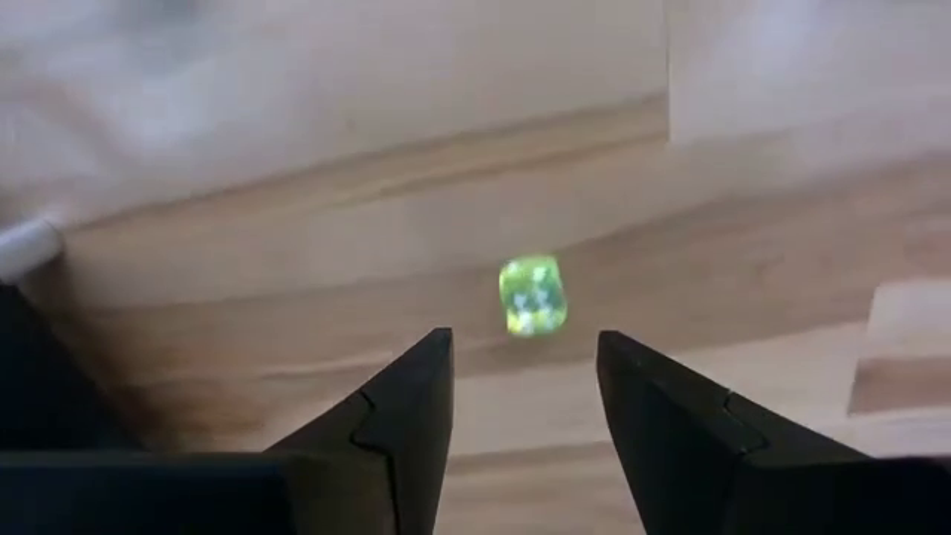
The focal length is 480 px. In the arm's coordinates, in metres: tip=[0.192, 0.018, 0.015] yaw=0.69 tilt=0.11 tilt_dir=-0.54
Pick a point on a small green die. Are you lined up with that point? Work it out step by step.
Small green die: at (529, 277)
Where the gripper would land: (518, 331)
Error right in the image ≈ 0.003 m
Error up in the image ≈ 0.013 m
Image right, in the arm's axes = (cos(yaw), sin(yaw)) = (cos(0.69), sin(0.69)) = (0.771, 0.637)
Image up, in the arm's axes = (-sin(yaw), cos(yaw)) = (-0.637, 0.771)
Move = error right × image right + error up × image up = 0.003 × (0.771, 0.637) + 0.013 × (-0.637, 0.771) = (-0.006, 0.012) m
Target = tip + move = (0.192, 0.018) + (-0.006, 0.012) = (0.186, 0.030) m
Length of the move = √((-0.006)² + 0.012²) = 0.013 m
Lined up (within 0.02 m)? 0.013 < 0.02, so yes
